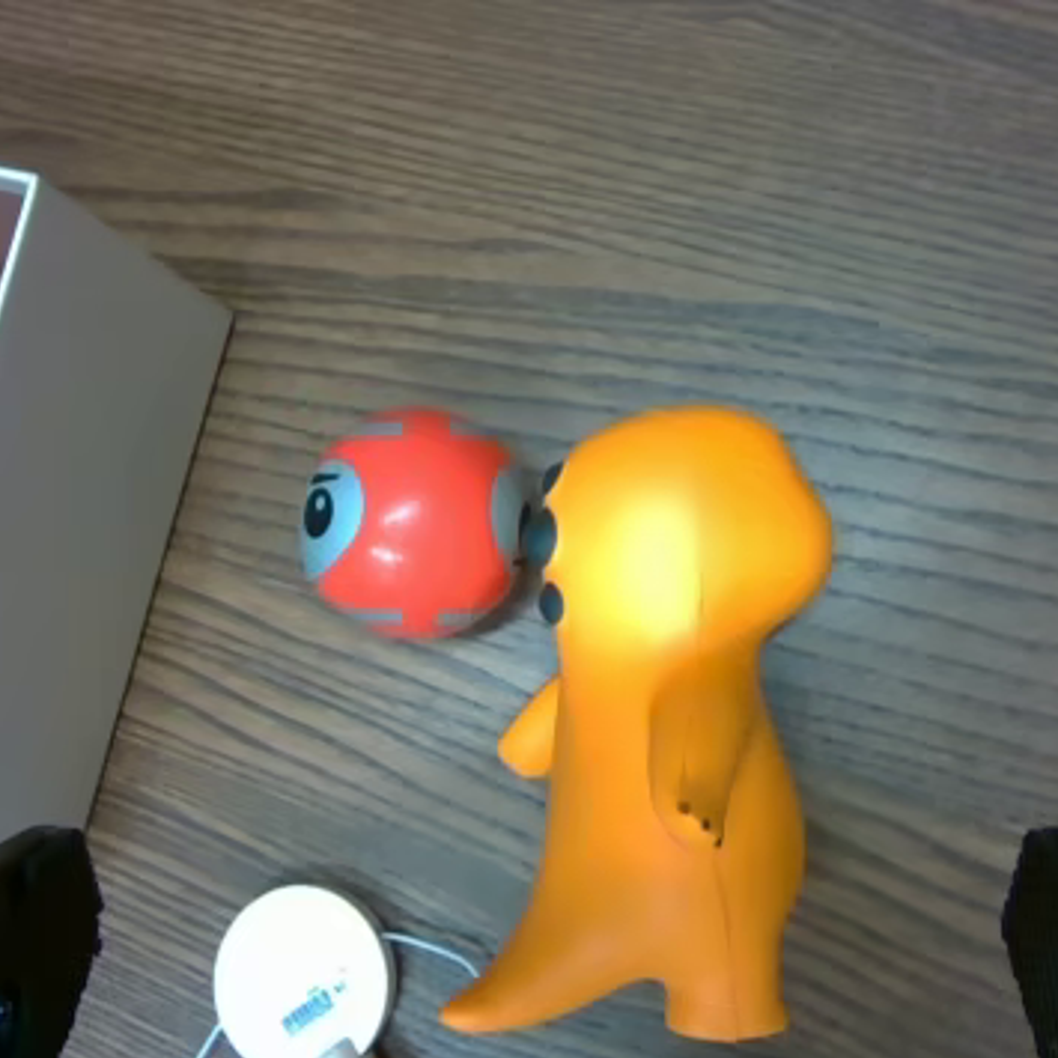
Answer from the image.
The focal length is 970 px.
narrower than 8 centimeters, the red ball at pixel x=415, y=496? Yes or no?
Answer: yes
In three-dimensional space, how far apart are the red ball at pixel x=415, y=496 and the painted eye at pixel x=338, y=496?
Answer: 1.9 centimeters
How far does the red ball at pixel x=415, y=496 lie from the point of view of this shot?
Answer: 22.6 centimeters
